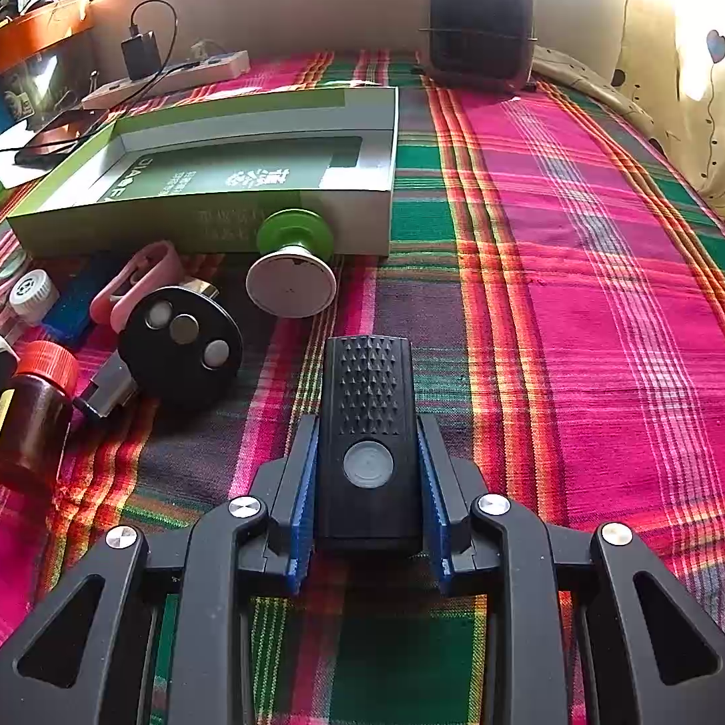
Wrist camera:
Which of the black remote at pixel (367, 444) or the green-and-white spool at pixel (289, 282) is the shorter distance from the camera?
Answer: the black remote
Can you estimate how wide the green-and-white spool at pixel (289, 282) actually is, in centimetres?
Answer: 2.6 cm
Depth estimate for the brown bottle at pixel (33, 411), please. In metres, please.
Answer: 0.106 m
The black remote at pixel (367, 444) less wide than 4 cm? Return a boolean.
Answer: true
